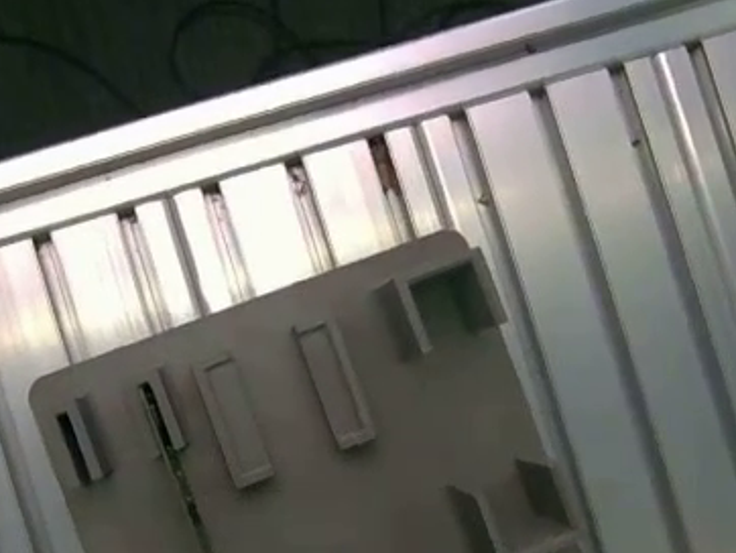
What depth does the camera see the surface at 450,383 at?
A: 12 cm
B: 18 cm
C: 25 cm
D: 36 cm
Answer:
D
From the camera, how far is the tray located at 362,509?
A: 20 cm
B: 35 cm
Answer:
B
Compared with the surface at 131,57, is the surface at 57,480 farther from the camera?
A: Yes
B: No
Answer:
B
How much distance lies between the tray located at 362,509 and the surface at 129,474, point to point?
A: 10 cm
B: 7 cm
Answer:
A
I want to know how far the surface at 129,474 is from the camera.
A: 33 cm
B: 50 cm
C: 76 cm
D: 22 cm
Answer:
A
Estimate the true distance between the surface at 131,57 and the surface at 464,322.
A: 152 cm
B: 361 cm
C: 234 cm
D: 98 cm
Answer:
D
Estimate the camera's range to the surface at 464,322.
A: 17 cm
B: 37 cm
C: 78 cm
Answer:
B
